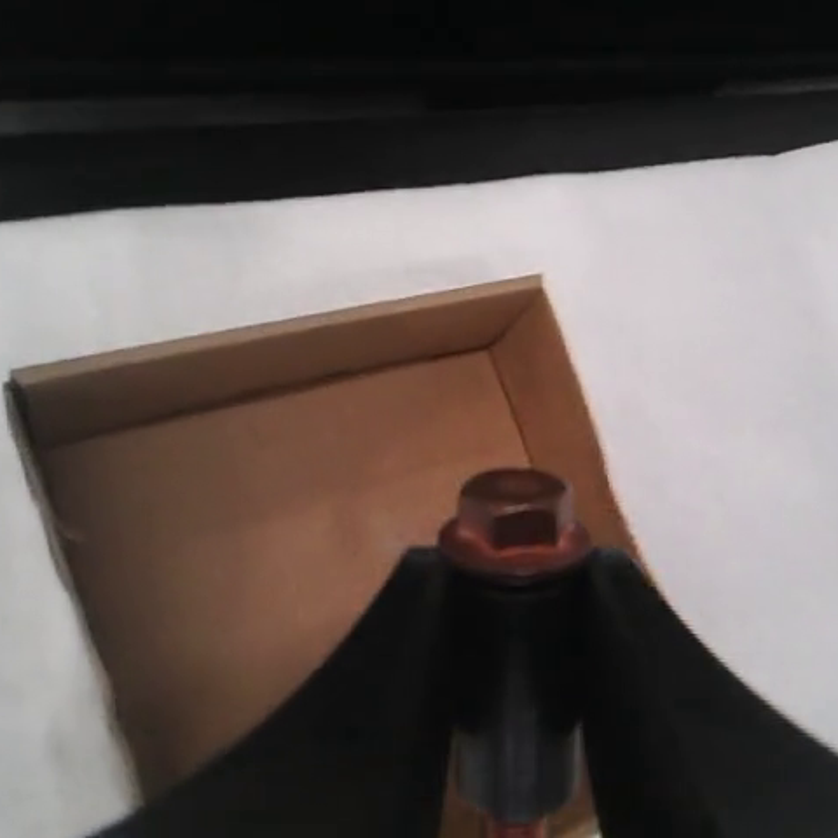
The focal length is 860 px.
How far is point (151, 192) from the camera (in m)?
0.272
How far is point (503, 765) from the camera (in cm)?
10.7
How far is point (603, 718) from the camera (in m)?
0.099
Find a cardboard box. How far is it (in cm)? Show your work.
Pixel: (234, 484)
Edges: (71, 587), (583, 401)
Span in the image = sqrt((583 - 71)**2 + (587 - 401)**2) = 545 px
Actual span ~ 15.0 cm
Distance = focal length * actual span / span in the image = 860 * 15.0 / 545 = 23.7 cm
